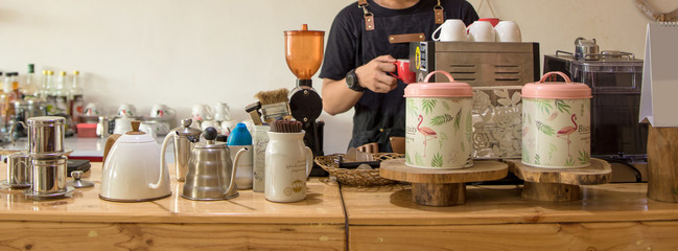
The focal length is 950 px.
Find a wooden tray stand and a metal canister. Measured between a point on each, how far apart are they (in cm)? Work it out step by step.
Wooden tray stand: at (441, 180), depth ≈ 214.1 cm
Metal canister: at (438, 123), depth ≈ 215.0 cm
Difference in the image plane ≈ 12.7 cm
Depth difference = 215.0 − 214.1 = 0.9 cm
Total distance = √(difference in the image plane² + depth difference²) = √(12.7² + 0.9²) = 12.7 cm
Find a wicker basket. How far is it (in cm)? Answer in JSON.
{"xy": [355, 174], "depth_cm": 238.6}
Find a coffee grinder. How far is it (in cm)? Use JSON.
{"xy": [304, 89], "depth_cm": 249.0}
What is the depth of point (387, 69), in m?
2.674
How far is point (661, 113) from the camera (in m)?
2.235
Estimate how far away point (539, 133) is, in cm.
219.9
